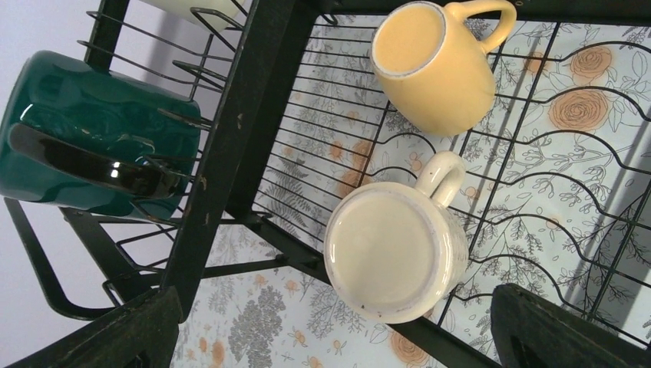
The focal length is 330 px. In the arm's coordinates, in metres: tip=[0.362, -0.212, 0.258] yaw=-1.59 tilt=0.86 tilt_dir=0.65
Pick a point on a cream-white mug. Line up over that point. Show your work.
Cream-white mug: at (394, 254)
Going straight down, the gripper lands at: (498, 265)
Gap right in the picture ≈ -0.046 m
Gap up in the picture ≈ 0.011 m
Picture right, in the arm's axes = (cos(yaw), sin(yaw)) = (cos(-1.59), sin(-1.59)) = (-0.019, -1.000)
Picture up, in the arm's axes = (-sin(yaw), cos(yaw)) = (1.000, -0.019)
Move = gap right × picture right + gap up × picture up = -0.046 × (-0.019, -1.000) + 0.011 × (1.000, -0.019) = (0.012, 0.046) m
New position = tip + move = (0.362, -0.212) + (0.012, 0.046) = (0.374, -0.166) m
Distance to move = √(0.012² + 0.046²) = 0.048 m
Already lined up (within 0.02 m)? 0.048 ≥ 0.02, so no
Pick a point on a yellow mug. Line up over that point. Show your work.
Yellow mug: at (434, 64)
Going straight down, the gripper lands at: (498, 265)
Gap right in the picture ≈ -0.003 m
Gap up in the picture ≈ 0.133 m
Picture right, in the arm's axes = (cos(yaw), sin(yaw)) = (cos(-1.59), sin(-1.59)) = (-0.019, -1.000)
Picture up, in the arm's axes = (-sin(yaw), cos(yaw)) = (1.000, -0.019)
Move = gap right × picture right + gap up × picture up = -0.003 × (-0.019, -1.000) + 0.133 × (1.000, -0.019) = (0.133, 0.000) m
New position = tip + move = (0.362, -0.212) + (0.133, 0.000) = (0.495, -0.212) m
Distance to move = √(0.133² + 0.000²) = 0.133 m
Already lined up (within 0.02 m)? 0.133 ≥ 0.02, so no
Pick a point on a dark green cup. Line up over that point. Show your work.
Dark green cup: at (92, 130)
Going straight down, the gripper lands at: (498, 265)
Gap right in the picture ≈ -0.132 m
Gap up in the picture ≈ 0.075 m
Picture right, in the arm's axes = (cos(yaw), sin(yaw)) = (cos(-1.59), sin(-1.59)) = (-0.019, -1.000)
Picture up, in the arm's axes = (-sin(yaw), cos(yaw)) = (1.000, -0.019)
Move = gap right × picture right + gap up × picture up = -0.132 × (-0.019, -1.000) + 0.075 × (1.000, -0.019) = (0.078, 0.131) m
New position = tip + move = (0.362, -0.212) + (0.078, 0.131) = (0.440, -0.081) m
Distance to move = √(0.078² + 0.131²) = 0.152 m
Already lined up (within 0.02 m)? 0.152 ≥ 0.02, so no
